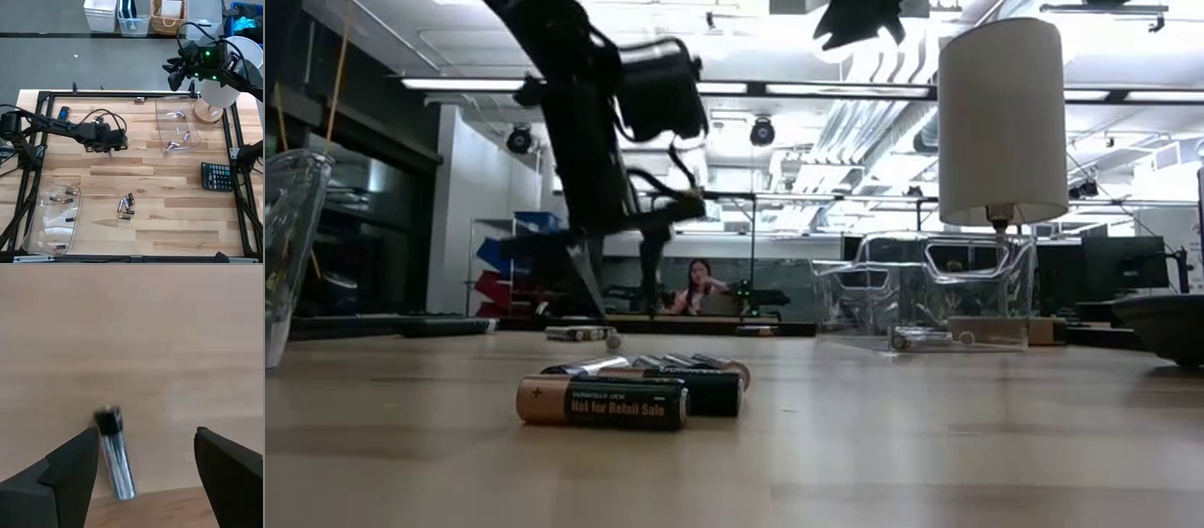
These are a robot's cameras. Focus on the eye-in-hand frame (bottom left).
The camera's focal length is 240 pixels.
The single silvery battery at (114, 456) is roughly 1.2 centimeters across.
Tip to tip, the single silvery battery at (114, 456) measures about 5.6 centimeters.
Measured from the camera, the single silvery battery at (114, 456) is 13.5 centimeters away.
